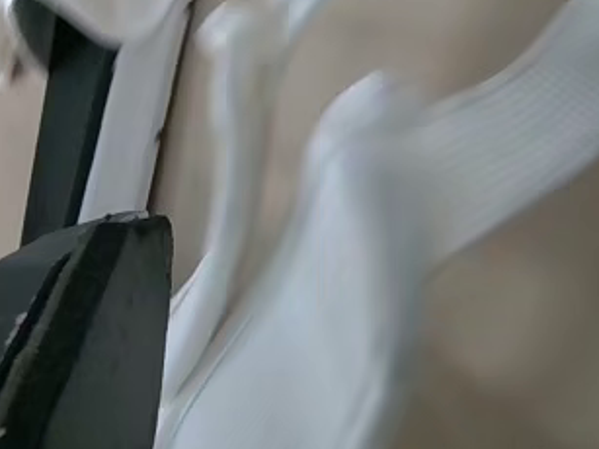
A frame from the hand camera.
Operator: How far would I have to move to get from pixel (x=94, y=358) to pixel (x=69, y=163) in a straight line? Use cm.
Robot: Straight line: 21.8 centimeters.
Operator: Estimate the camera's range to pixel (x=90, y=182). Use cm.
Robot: Maybe 26.7 centimeters.
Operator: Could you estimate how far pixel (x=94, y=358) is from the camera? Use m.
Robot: Maybe 0.071 meters.
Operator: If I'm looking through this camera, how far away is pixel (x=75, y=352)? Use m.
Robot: About 0.067 meters.
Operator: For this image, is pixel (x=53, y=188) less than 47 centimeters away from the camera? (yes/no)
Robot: yes
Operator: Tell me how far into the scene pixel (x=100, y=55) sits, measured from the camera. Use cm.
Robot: Its depth is about 26.5 centimeters.
